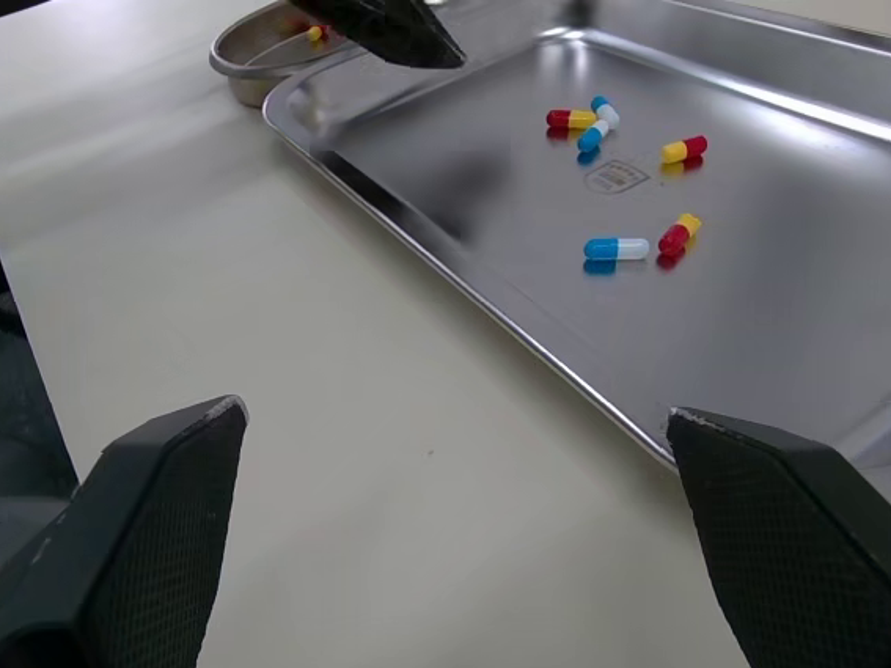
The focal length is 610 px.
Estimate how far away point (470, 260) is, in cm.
20.2
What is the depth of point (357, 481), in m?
0.174
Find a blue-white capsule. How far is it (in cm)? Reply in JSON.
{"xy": [601, 247], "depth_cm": 21.1}
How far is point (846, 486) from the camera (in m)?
0.069
